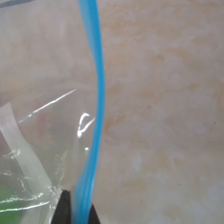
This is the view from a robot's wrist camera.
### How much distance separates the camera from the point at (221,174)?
Roughly 227 millimetres

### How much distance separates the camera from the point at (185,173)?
Roughly 227 millimetres

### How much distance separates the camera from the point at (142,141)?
Roughly 239 millimetres

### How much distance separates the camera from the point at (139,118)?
Roughly 248 millimetres

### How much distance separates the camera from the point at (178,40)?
Roughly 282 millimetres

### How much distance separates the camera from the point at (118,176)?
Roughly 227 millimetres

